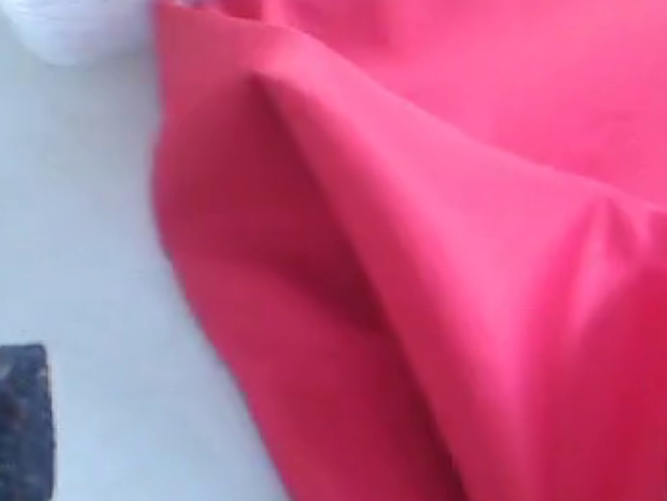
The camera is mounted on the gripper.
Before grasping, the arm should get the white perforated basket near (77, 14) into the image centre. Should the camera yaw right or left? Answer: Left.
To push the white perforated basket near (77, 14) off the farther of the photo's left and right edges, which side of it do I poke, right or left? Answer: Left.
